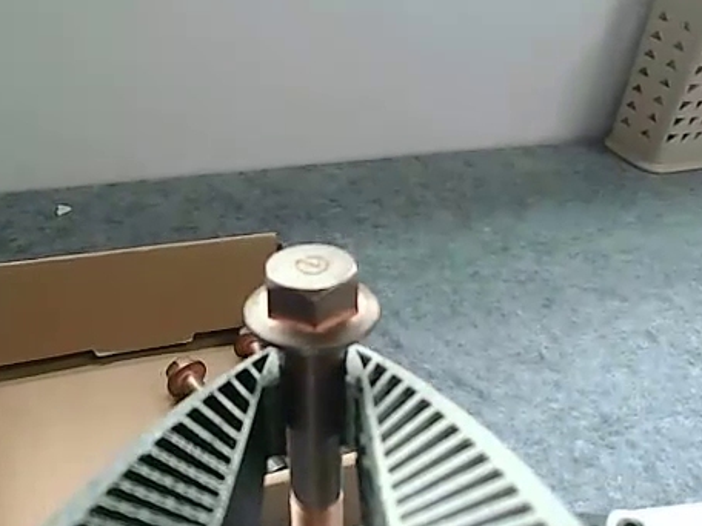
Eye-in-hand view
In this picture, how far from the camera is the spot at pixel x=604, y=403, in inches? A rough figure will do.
15 in
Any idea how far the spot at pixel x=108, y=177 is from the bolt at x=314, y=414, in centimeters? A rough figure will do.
42 cm
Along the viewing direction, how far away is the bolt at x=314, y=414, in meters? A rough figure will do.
0.12 m
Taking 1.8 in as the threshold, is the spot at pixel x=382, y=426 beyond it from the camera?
yes
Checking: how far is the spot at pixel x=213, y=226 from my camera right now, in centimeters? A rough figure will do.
46 cm
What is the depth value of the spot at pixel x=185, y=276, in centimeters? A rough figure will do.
35 cm
